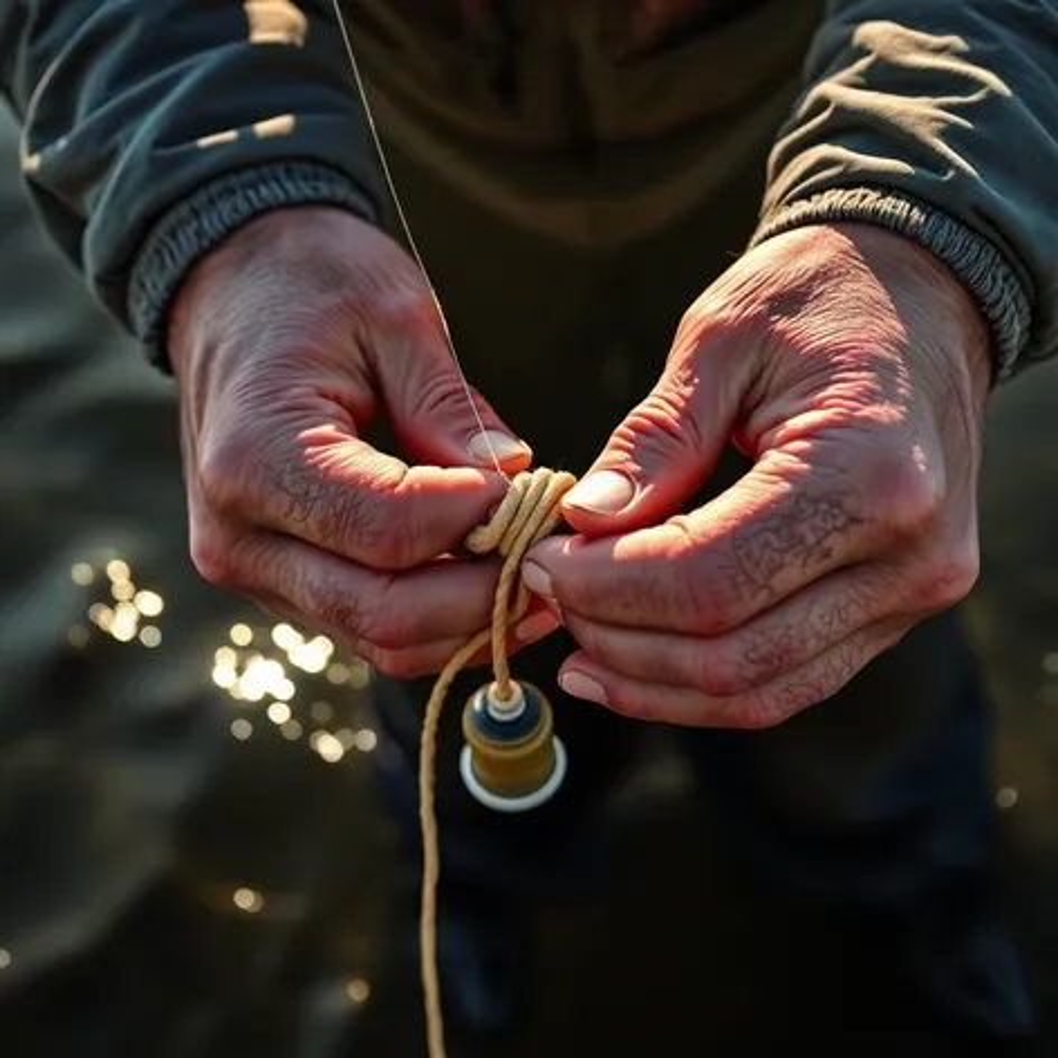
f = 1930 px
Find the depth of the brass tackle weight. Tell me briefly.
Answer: 596 mm, roughly.
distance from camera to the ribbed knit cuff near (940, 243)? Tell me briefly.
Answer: It's about 543 mm away.
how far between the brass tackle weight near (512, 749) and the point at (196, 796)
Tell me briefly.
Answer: Around 208 mm.
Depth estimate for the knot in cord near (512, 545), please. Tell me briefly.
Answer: 516 mm from the camera.
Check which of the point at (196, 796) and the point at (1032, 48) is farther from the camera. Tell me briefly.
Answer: The more distant is the point at (196, 796).
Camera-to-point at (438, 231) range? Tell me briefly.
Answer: Approximately 716 mm.
